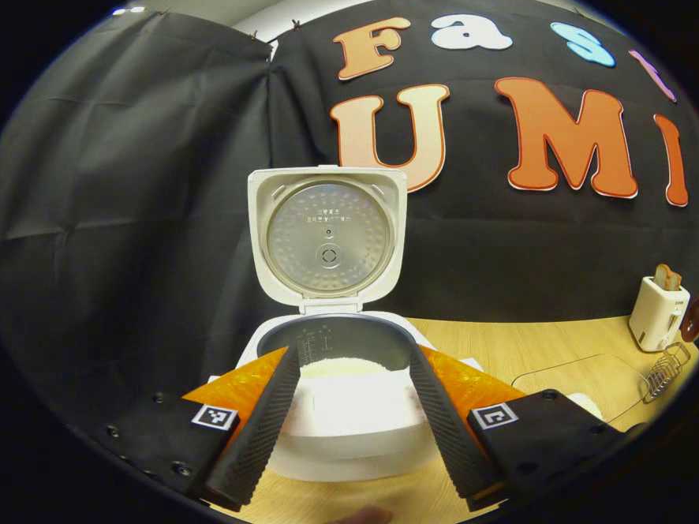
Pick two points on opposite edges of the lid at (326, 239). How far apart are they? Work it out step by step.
Physical size ≈ 24.0 cm
Endpoints: (252, 239), (403, 239)
Size in pixels = 403 - 252 = 151 px
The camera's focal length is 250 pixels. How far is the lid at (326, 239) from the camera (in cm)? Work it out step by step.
Distance from the camera = focal length * physical size / size in pixels = 250 * 24.0 / 151 = 39.7 cm
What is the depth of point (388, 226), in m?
0.389
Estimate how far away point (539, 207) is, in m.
0.426
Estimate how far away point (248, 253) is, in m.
0.747
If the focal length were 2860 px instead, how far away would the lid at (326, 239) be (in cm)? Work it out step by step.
Distance from the camera = focal length * physical size / size in pixels = 2860 * 24.0 / 151 = 454.6 cm
